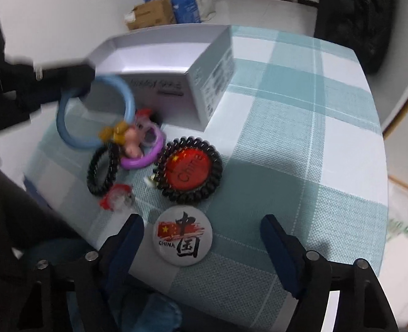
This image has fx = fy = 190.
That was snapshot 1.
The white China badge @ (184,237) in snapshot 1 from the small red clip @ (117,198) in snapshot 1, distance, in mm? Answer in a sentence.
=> Going straight from the white China badge @ (184,237) in snapshot 1 to the small red clip @ (117,198) in snapshot 1 covers 59 mm.
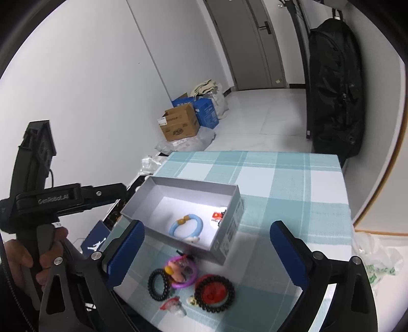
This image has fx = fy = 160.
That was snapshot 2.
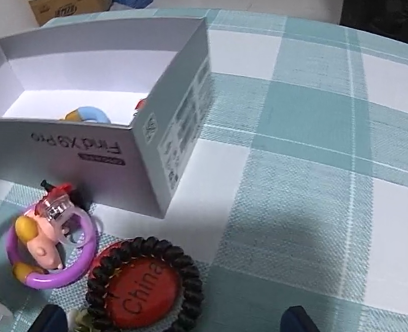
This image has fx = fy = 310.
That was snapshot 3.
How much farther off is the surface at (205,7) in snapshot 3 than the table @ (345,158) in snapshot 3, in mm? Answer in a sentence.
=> The additional distance from the camera to the surface at (205,7) in snapshot 3, beyond the table @ (345,158) in snapshot 3, is 1109 mm.
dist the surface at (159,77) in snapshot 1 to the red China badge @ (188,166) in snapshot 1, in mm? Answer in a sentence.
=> A straight line from the surface at (159,77) in snapshot 1 to the red China badge @ (188,166) in snapshot 1 would be 70 mm long.
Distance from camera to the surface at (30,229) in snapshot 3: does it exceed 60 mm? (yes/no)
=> Yes.
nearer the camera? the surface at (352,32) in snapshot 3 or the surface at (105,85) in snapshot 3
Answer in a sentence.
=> Between the surface at (352,32) in snapshot 3 and the surface at (105,85) in snapshot 3, the one that comes first in depth is the surface at (105,85) in snapshot 3.
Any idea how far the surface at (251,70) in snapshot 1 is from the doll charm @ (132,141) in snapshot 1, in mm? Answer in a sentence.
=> The distance separating the surface at (251,70) in snapshot 1 and the doll charm @ (132,141) in snapshot 1 is roughly 156 mm.
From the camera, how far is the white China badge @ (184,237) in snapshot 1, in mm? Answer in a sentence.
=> The white China badge @ (184,237) in snapshot 1 sits 120 mm from the camera.
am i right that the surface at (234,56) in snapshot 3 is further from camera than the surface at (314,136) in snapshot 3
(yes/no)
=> Yes.
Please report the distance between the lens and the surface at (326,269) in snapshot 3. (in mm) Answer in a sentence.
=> The surface at (326,269) in snapshot 3 has a depth from the camera of 131 mm.
